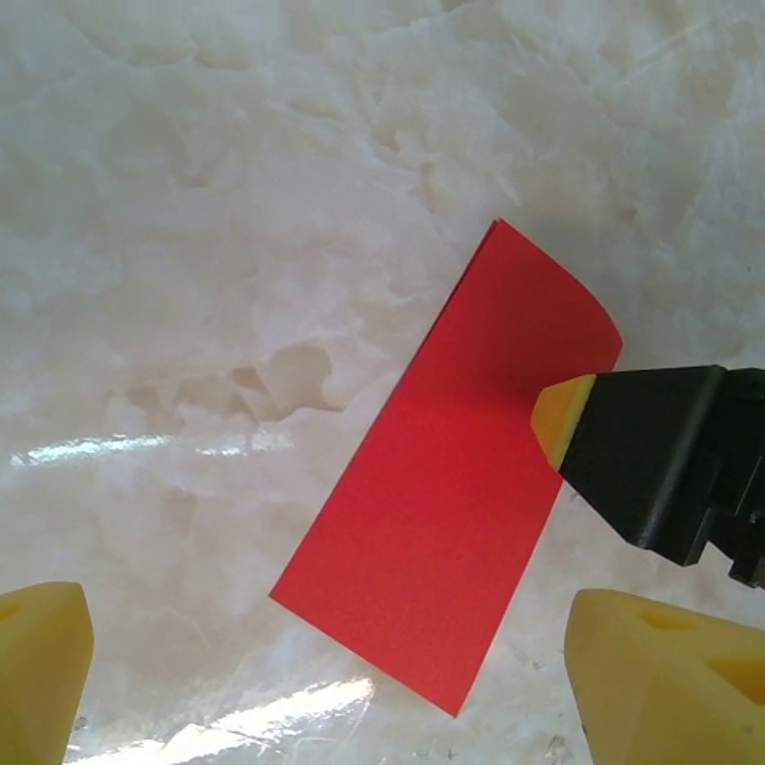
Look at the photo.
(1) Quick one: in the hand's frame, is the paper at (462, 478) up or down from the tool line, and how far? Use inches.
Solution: down 3.1 inches
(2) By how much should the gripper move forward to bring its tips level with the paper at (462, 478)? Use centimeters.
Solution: 15.4 centimeters
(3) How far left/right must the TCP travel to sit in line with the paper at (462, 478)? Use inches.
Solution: right 2.2 inches
